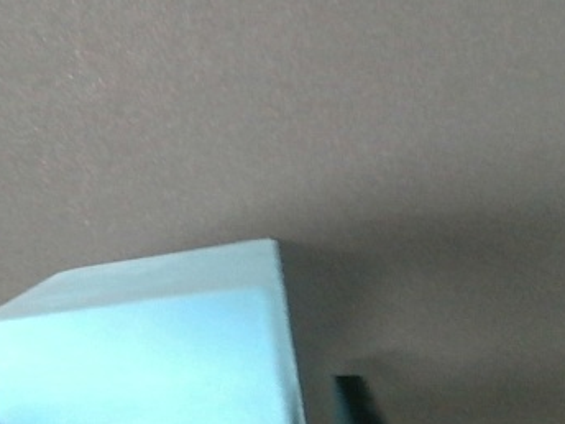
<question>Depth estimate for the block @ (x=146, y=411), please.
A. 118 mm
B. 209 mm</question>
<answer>A.</answer>
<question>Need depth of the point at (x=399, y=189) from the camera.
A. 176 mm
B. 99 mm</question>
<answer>A.</answer>
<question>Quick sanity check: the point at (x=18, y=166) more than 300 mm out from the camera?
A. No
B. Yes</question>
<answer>A.</answer>
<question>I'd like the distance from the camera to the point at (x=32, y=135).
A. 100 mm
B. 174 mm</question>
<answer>B.</answer>
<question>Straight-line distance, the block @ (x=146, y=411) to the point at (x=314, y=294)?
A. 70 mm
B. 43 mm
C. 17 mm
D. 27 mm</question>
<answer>A.</answer>
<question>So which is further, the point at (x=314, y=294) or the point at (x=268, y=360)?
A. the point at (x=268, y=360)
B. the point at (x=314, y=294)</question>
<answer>B.</answer>
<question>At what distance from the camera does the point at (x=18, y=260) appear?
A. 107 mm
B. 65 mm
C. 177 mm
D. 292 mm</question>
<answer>C.</answer>
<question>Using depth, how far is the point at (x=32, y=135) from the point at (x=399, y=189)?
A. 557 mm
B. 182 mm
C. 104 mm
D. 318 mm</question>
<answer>C.</answer>
